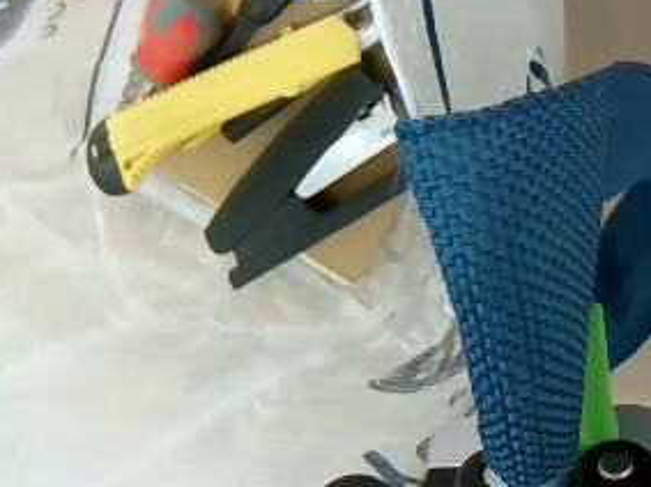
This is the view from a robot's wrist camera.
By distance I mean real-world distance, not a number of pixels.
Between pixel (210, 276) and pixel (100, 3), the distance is fifteen centimetres.
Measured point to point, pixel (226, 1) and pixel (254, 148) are seven centimetres apart.
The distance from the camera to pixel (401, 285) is thirty-nine centimetres.
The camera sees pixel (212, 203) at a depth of forty-one centimetres.
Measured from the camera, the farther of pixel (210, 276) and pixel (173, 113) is pixel (210, 276).
